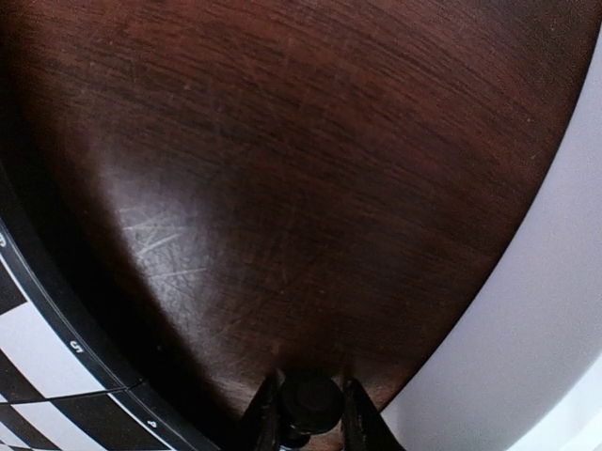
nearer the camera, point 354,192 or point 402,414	point 354,192
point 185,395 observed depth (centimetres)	8.1
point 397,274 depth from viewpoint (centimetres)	7.8
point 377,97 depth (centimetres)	6.1
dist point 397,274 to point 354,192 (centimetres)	2.5
